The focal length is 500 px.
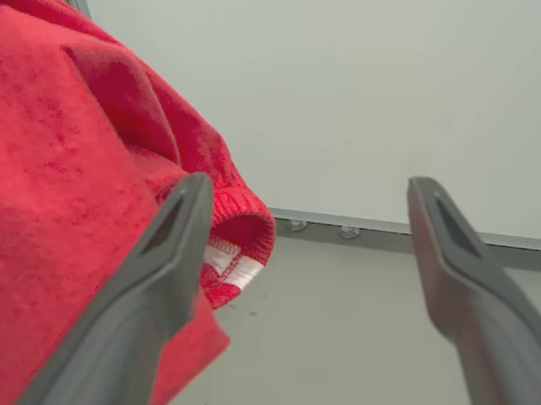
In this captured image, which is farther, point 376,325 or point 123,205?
point 376,325

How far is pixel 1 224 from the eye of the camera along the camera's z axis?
0.388 ft

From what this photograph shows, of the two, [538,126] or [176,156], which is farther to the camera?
[538,126]

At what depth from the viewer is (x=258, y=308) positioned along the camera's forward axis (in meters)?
0.790

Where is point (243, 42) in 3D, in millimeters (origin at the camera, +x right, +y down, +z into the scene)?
(-40, -233, 701)

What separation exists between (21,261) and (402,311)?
690 millimetres

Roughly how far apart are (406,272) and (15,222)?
0.745 meters

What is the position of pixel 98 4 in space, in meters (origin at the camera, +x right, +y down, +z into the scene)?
(-0.270, -0.311, 0.753)

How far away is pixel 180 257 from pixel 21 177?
0.059m

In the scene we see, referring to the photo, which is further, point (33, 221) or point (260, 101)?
point (260, 101)

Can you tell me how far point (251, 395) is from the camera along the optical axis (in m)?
0.669

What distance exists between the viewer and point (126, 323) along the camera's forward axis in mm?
77

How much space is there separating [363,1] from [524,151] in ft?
0.960

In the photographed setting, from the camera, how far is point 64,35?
133mm

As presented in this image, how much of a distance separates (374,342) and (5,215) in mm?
652

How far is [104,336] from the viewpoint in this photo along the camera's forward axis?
0.243 feet

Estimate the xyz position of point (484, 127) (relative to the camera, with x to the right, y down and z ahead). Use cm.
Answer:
(28.6, -9.9, 64.0)

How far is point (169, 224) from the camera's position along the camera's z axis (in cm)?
9.7

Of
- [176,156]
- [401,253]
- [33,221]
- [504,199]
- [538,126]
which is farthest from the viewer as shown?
[401,253]

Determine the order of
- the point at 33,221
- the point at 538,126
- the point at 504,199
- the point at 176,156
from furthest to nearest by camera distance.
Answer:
the point at 504,199
the point at 538,126
the point at 176,156
the point at 33,221

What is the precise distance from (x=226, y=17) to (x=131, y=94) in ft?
1.939

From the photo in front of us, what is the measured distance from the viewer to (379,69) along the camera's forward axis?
649mm

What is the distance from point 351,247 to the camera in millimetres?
876
